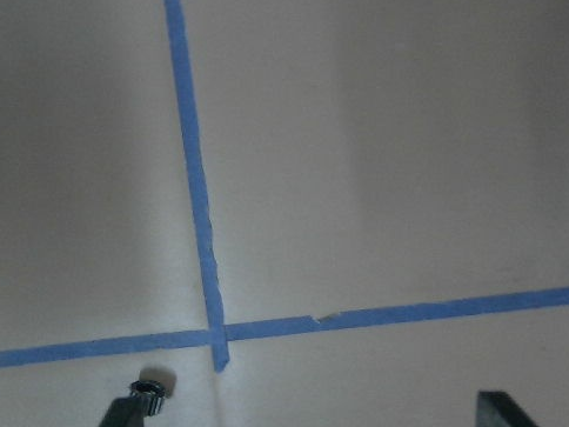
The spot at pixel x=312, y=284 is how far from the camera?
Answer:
roughly 30.5 centimeters
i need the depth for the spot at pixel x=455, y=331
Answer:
roughly 30.3 centimeters
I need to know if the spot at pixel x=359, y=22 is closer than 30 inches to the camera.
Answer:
yes
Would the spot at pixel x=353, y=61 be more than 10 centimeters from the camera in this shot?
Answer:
yes
